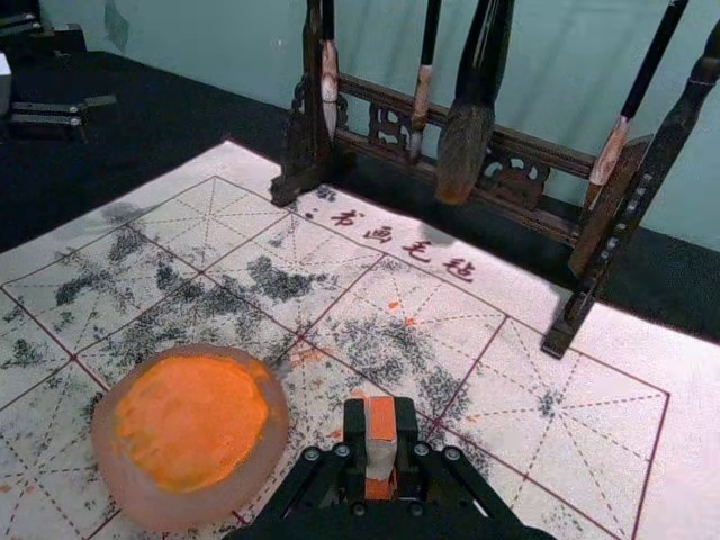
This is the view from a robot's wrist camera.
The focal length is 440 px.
Now find how far the spot at x=257, y=72 is from the small block at x=381, y=456.
Approx. 0.514 meters

Now find how far the spot at x=638, y=89 is from the spot at x=676, y=444.
Approx. 0.185 meters

Now find how far the spot at x=331, y=48 is from the spot at x=440, y=474.
Approx. 0.290 meters

Now find how far the spot at x=716, y=305 is from the spot at x=530, y=392.
Approx. 0.164 meters

